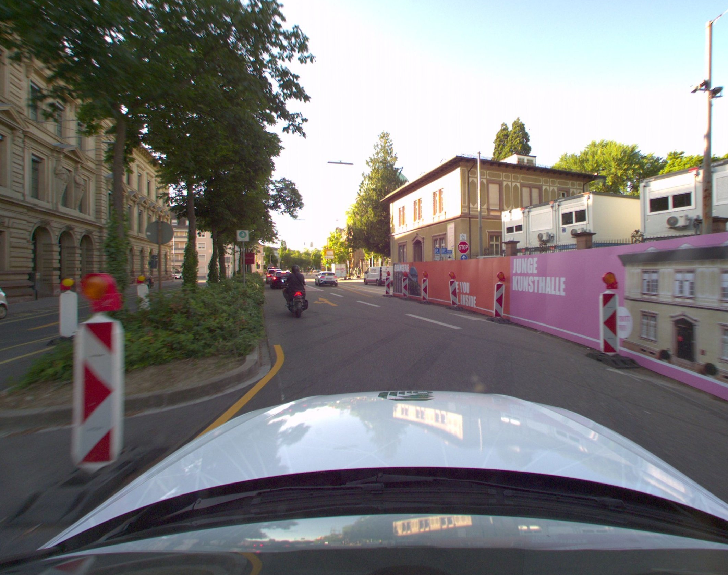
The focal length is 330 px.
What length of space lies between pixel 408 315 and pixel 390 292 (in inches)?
508

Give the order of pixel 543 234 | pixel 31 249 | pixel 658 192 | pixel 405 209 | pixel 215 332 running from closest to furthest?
pixel 215 332
pixel 658 192
pixel 543 234
pixel 31 249
pixel 405 209

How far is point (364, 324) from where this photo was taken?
916 cm

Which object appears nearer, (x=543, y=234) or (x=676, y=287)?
(x=676, y=287)

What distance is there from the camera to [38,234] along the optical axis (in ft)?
80.4

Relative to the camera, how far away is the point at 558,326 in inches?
289

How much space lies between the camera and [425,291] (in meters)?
15.8

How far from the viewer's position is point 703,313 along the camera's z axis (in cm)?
376

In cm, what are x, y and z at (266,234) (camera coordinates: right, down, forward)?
(-965, -533, 3447)

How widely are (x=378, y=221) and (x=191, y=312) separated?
1499 inches

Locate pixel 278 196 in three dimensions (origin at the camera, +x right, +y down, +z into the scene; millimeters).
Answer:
(-5599, -6053, 22729)

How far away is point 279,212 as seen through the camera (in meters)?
23.8

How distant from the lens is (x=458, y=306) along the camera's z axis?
43.4ft

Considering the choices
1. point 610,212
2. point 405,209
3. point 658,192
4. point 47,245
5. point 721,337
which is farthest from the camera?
point 405,209

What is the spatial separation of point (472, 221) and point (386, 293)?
1000 centimetres

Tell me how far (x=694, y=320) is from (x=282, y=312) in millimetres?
10875

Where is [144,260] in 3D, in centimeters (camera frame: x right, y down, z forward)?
(-2720, -354, 4492)

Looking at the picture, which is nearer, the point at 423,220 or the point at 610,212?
the point at 610,212

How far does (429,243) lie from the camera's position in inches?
1243

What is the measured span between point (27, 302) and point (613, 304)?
2711 centimetres

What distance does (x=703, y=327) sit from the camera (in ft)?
12.4

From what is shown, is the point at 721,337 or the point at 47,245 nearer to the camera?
the point at 721,337

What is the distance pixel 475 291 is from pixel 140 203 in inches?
1756
